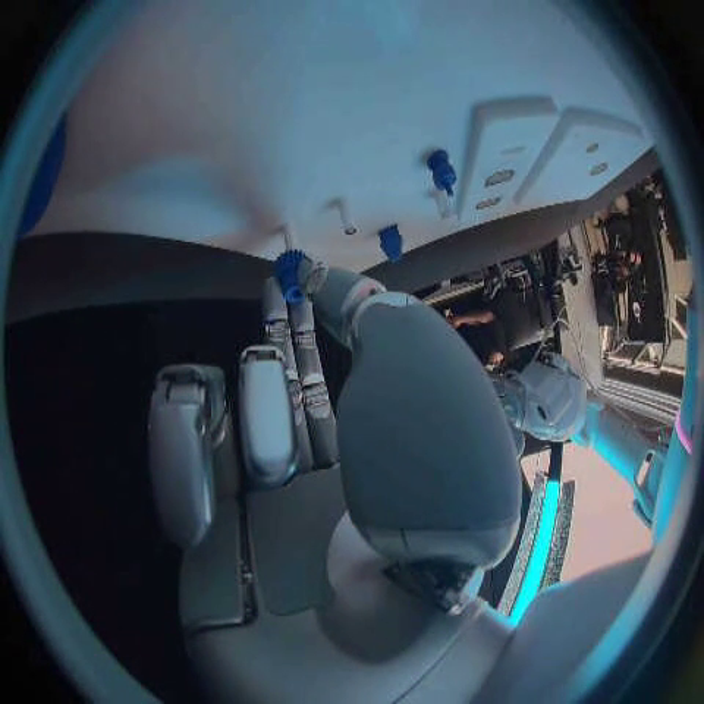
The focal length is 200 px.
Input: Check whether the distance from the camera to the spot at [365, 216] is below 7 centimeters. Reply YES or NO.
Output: NO.
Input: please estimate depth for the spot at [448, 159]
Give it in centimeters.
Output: 9 centimeters.
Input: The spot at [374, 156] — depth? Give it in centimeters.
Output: 8 centimeters.
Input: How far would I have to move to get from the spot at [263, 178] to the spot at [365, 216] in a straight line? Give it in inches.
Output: 3 inches.
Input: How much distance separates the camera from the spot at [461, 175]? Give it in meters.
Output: 0.10 meters.
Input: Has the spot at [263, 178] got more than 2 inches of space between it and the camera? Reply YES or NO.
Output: YES.
